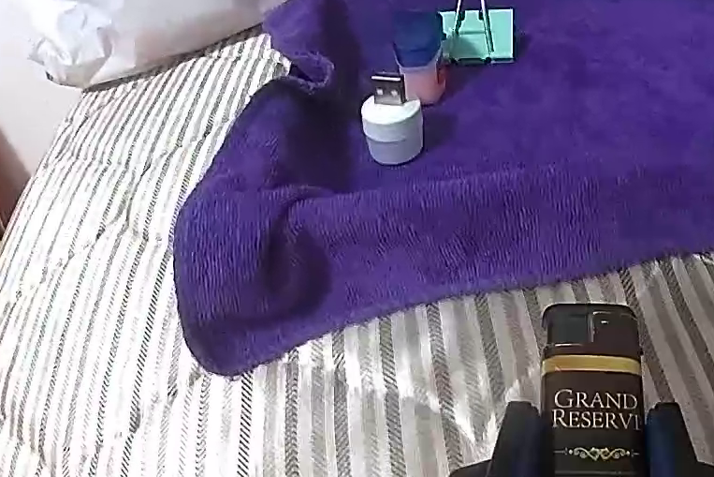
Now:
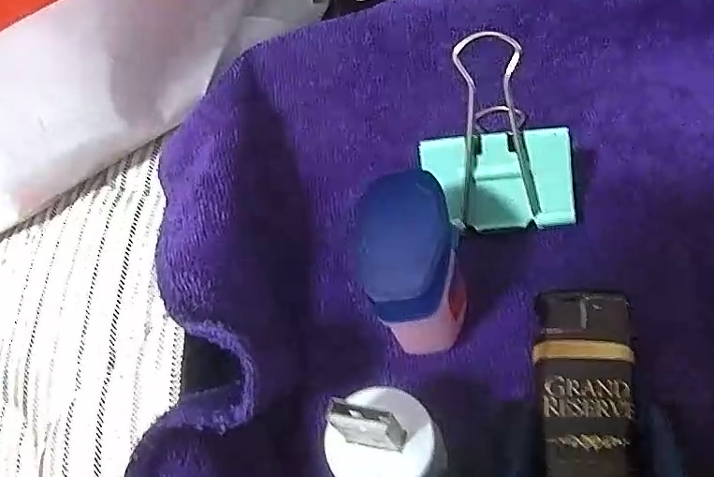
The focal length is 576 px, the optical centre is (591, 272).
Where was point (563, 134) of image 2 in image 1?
[510, 12]
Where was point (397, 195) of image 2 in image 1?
[417, 16]
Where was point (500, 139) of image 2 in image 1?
[475, 13]
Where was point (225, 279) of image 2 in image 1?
[317, 47]
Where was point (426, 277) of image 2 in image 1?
[428, 41]
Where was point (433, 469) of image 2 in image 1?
[416, 119]
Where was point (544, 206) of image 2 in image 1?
[495, 49]
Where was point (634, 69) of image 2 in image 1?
[564, 0]
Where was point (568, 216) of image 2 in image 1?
[508, 54]
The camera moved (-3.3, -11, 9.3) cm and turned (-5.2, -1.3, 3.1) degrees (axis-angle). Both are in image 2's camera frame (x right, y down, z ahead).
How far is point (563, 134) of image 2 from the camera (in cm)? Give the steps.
Same point in image 1: (510, 12)
Lens distortion: too large to triangulate
Estimated depth ≈ 15.2 cm
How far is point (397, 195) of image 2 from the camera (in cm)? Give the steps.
Same point in image 1: (417, 16)
Lens distortion: too large to triangulate
Estimated depth ≈ 12.2 cm
